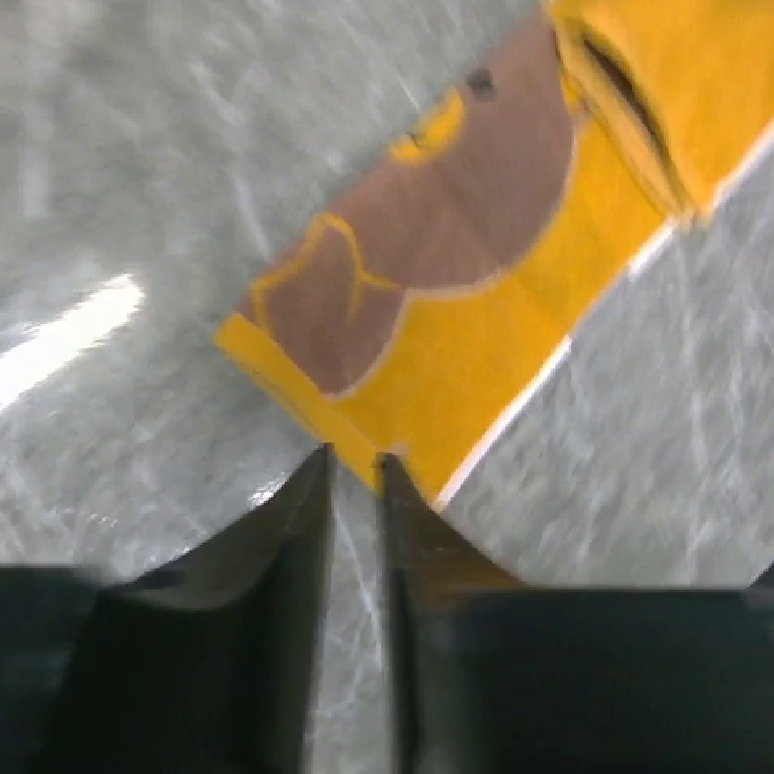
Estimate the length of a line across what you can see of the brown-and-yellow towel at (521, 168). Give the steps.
Real size ≈ 11.8 cm
Edges: (445, 97), (626, 265)
Apparent size = sqrt((626 - 445)^2 + (265 - 97)^2) = 247 px
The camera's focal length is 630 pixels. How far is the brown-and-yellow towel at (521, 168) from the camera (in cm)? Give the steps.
Distance = focal length * real size / apparent size = 630 * 11.8 / 247 = 30.1 cm
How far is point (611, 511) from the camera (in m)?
0.329
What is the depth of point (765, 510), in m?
0.361
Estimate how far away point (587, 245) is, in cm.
30.1
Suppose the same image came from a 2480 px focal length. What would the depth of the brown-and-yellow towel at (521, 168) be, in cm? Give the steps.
Distance = focal length * real size / apparent size = 2480 * 11.8 / 247 = 118.5 cm
